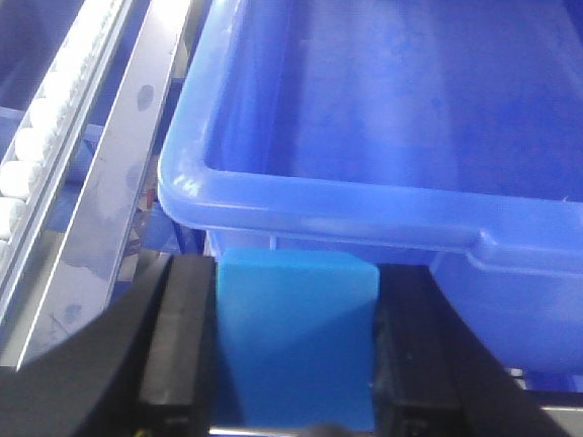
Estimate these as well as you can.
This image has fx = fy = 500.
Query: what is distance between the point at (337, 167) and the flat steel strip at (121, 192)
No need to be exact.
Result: 0.17 m
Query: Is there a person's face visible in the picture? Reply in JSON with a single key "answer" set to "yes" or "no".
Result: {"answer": "no"}
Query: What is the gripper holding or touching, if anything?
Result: a light blue block-shaped object
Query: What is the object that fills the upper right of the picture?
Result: It is a blue plastic bin or tray with a raised rim.
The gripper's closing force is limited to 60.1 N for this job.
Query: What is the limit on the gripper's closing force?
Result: The gripper's closing force is limited to 60.1 N.
